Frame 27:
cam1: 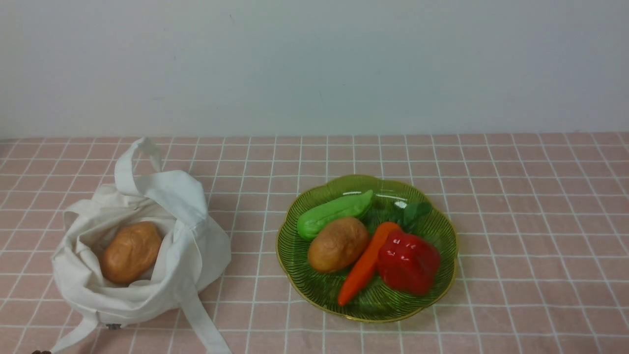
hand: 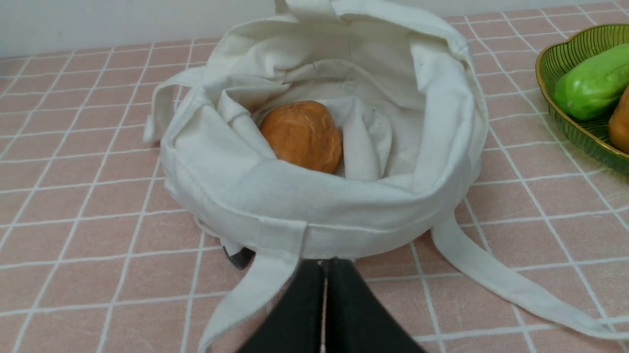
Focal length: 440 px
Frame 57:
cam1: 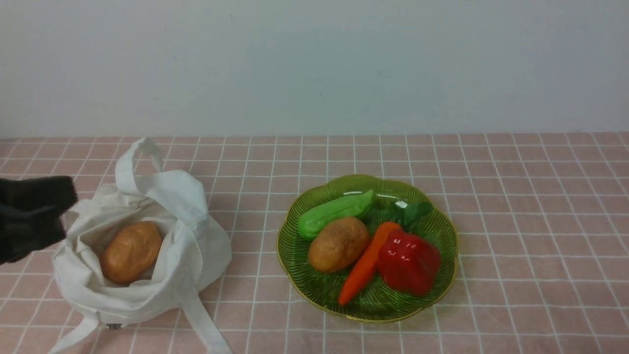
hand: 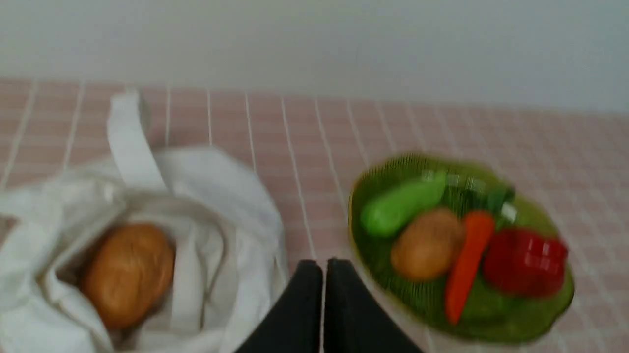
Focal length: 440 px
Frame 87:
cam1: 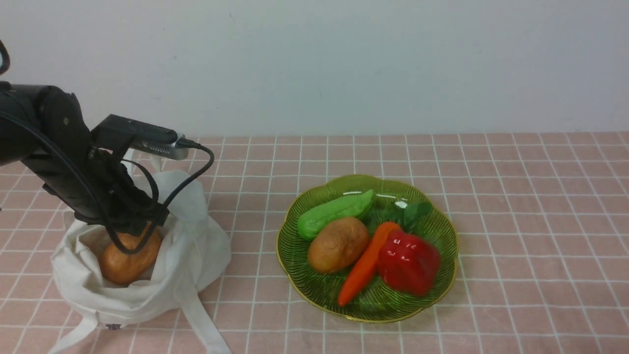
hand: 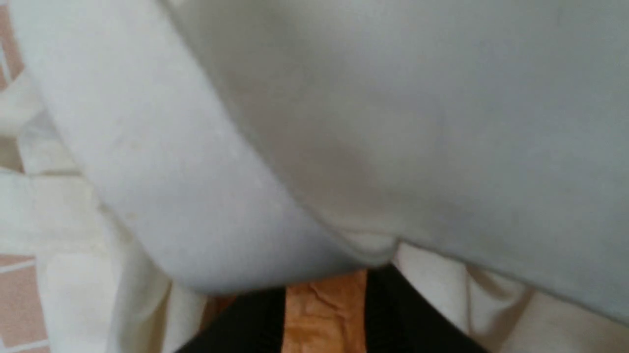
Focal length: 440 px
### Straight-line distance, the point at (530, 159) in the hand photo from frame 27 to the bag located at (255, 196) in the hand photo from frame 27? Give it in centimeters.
24.5

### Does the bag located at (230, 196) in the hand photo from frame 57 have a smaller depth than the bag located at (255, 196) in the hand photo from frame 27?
No.

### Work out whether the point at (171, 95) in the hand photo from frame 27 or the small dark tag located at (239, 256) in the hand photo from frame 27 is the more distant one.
point at (171, 95) in the hand photo from frame 27

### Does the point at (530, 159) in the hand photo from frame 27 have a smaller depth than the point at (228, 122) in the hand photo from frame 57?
Yes.

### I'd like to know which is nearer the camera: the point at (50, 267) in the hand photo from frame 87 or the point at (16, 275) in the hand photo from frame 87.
point at (50, 267) in the hand photo from frame 87

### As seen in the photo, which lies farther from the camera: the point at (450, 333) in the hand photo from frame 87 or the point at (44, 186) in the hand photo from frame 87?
point at (44, 186) in the hand photo from frame 87

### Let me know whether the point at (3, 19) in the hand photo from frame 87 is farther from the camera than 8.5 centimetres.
Yes.

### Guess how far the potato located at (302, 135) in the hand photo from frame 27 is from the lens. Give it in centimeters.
29.4

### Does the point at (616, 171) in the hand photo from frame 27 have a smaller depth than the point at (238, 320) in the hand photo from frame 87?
No.

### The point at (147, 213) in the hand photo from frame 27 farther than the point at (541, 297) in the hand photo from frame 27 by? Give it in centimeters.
6.9

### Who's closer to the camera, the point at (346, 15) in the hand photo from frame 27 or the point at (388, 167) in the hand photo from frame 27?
point at (346, 15) in the hand photo from frame 27

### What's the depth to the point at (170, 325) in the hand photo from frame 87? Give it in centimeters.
12.3

